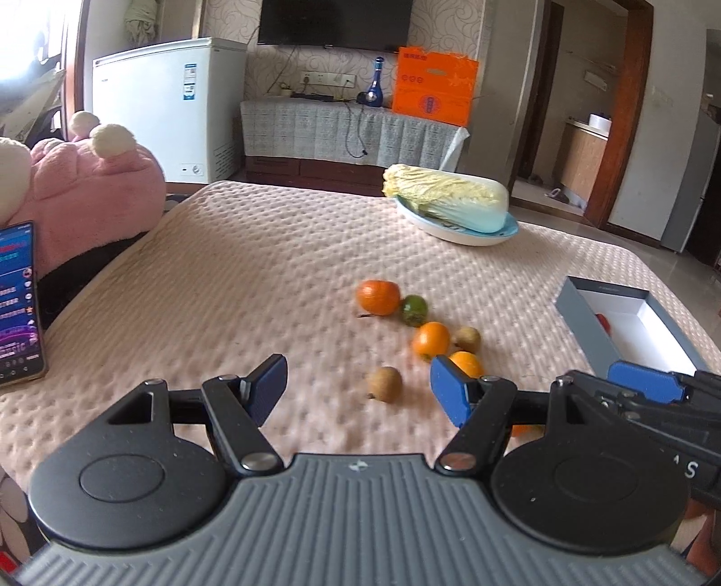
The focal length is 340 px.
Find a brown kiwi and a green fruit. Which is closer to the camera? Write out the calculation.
Brown kiwi: at (384, 384), depth ~ 22.5 cm
Green fruit: at (413, 310), depth ~ 29.8 cm
Depths: 22.5 < 29.8
Closer: brown kiwi
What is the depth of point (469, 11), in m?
1.50
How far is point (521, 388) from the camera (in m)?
0.25
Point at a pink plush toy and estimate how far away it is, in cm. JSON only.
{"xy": [86, 189], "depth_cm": 26.7}
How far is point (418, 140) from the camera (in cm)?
162.6
